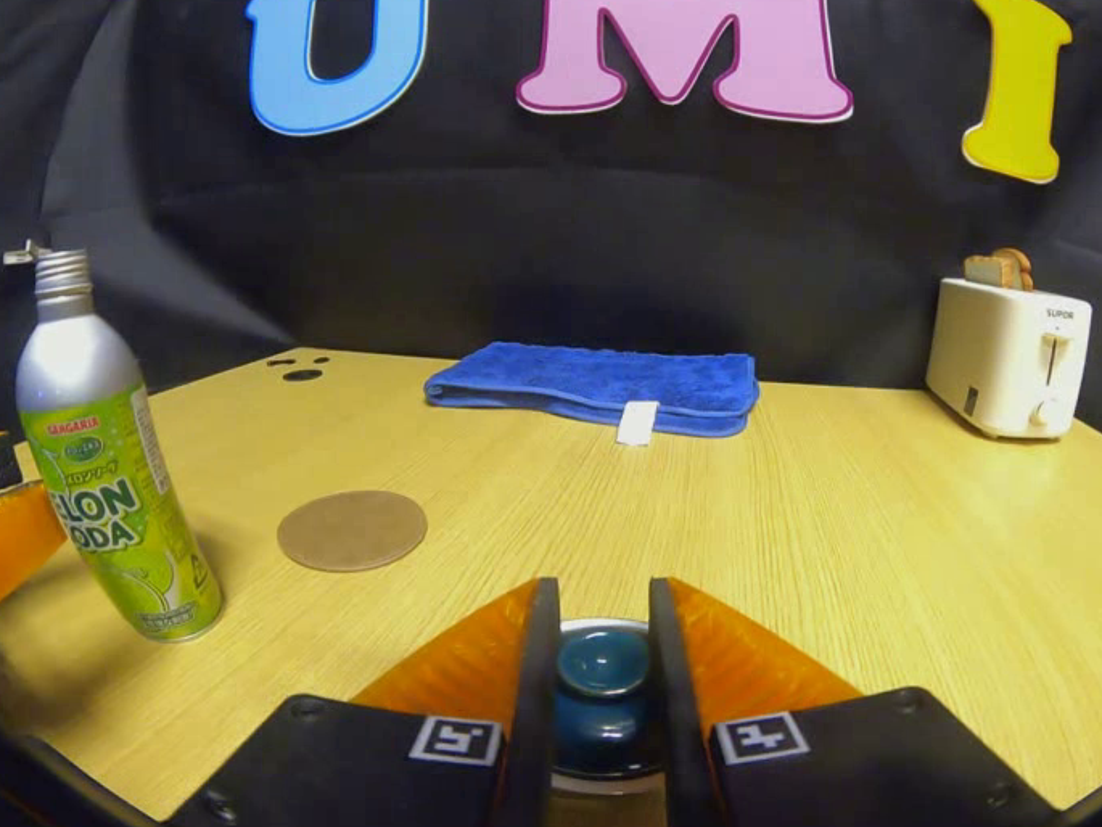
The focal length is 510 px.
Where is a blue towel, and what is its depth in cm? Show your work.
Position in the image: (578, 383)
Edges: (429, 380), (756, 397)
Size in the image = √((756 - 429)² + (397 - 380)²) = 327 px
Actual size ≈ 38.2 cm
Depth = focal length · actual size / size in the image = 510 · 38.2 / 327 = 59.6 cm
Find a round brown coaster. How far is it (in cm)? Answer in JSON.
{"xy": [349, 531], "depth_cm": 29.1}
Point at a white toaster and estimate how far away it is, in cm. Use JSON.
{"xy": [1007, 330], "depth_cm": 41.6}
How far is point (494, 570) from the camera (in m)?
0.271
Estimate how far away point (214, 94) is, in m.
0.518
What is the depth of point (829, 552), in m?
0.284
